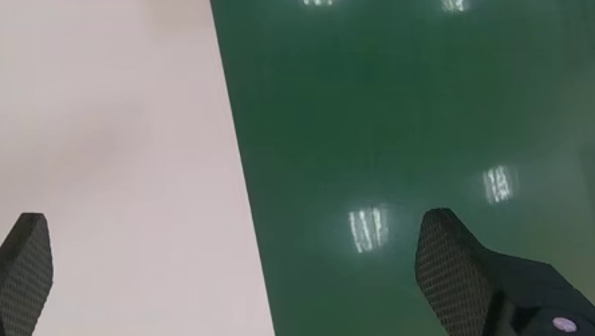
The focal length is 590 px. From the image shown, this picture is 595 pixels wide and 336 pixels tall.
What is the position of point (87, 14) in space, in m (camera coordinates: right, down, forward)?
(-0.129, -0.095, 0.349)

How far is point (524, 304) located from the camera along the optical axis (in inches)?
4.54

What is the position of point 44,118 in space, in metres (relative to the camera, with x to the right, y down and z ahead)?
(-0.145, -0.029, 0.320)

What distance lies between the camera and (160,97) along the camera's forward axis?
0.38 metres

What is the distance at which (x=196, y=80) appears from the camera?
0.40 meters

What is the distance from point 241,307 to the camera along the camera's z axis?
39.9 centimetres

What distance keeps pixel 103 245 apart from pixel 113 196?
0.101ft

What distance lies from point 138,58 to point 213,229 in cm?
12.3

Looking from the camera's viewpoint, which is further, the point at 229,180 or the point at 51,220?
the point at 229,180

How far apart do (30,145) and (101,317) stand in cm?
10.9

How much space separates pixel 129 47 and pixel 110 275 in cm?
14.5

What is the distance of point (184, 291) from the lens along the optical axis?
0.37 meters

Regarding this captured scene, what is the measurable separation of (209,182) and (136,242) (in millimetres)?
69

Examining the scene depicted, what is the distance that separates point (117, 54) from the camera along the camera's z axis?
0.36 meters

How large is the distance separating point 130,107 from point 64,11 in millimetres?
70

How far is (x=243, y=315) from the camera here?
398 mm

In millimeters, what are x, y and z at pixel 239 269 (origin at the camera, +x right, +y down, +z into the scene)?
(-41, 70, 400)

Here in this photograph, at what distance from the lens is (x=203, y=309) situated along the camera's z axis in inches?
14.86

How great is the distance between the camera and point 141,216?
1.166 feet
